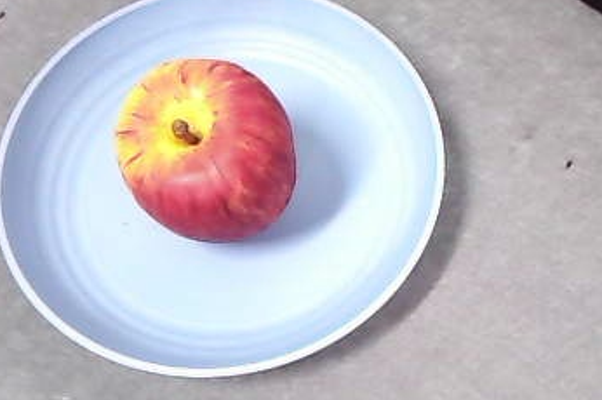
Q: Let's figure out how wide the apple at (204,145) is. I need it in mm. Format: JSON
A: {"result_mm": 71}
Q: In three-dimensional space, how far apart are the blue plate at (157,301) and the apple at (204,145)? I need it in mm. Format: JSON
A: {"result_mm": 79}
